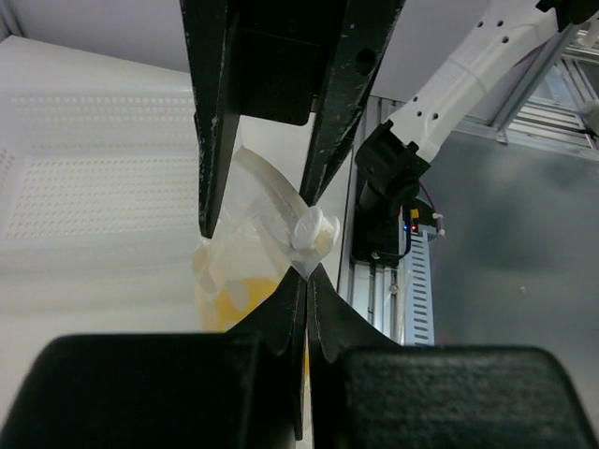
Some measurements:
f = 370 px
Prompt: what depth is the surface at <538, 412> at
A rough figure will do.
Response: About 3 cm.

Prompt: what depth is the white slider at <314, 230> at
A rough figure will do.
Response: About 13 cm.

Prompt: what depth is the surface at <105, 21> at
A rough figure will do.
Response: About 71 cm.

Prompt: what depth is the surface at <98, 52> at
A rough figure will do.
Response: About 77 cm.

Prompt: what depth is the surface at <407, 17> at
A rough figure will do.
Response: About 64 cm.

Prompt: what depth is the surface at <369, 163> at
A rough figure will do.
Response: About 47 cm.

